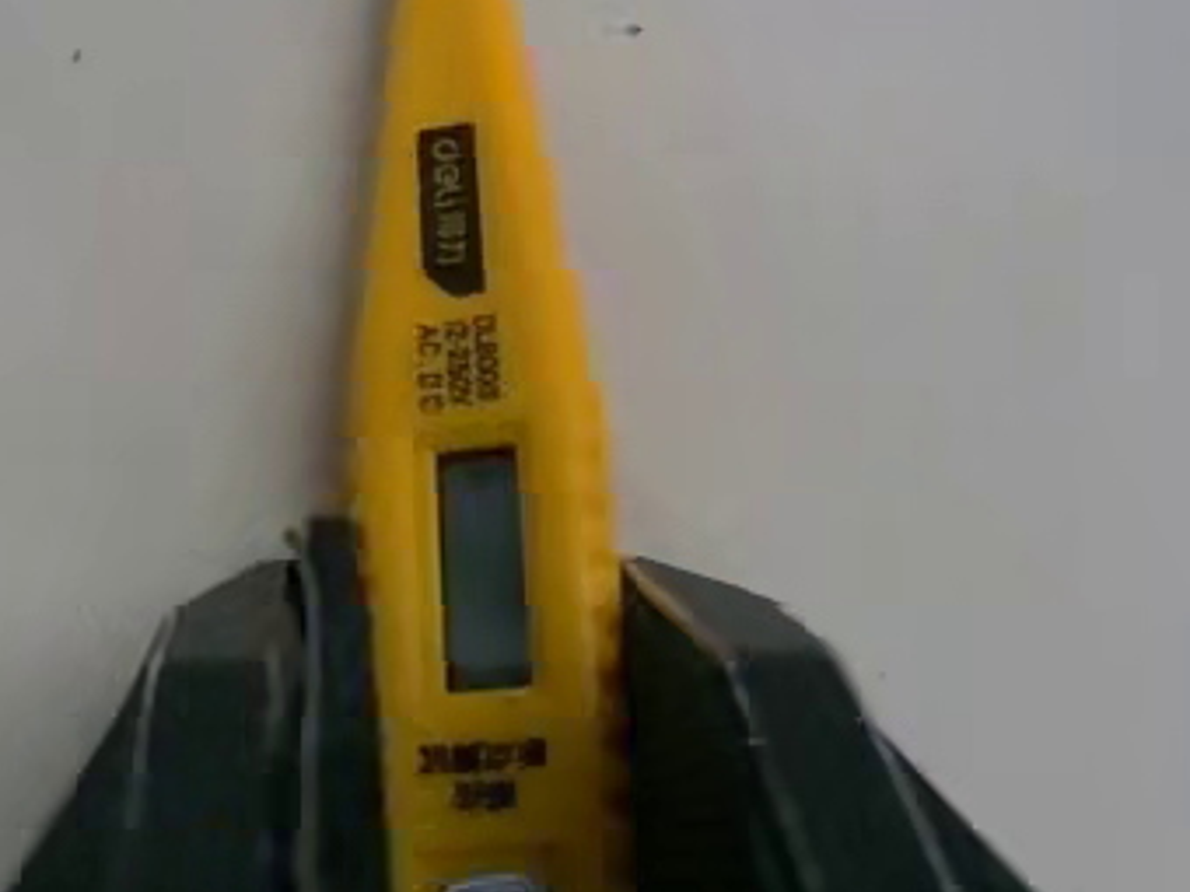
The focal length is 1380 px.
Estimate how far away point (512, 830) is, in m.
0.086
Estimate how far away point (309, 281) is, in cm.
9.8
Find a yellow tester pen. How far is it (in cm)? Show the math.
Pixel: (477, 459)
Endpoints: (363, 544), (611, 526)
Apparent span = √((611 − 363)² + (544 − 526)²) = 249 px
True span ≈ 1.7 cm
Distance from the camera = focal length × true span ÷ apparent span = 1380 × 1.7 ÷ 249 = 9.4 cm
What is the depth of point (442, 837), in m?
0.087
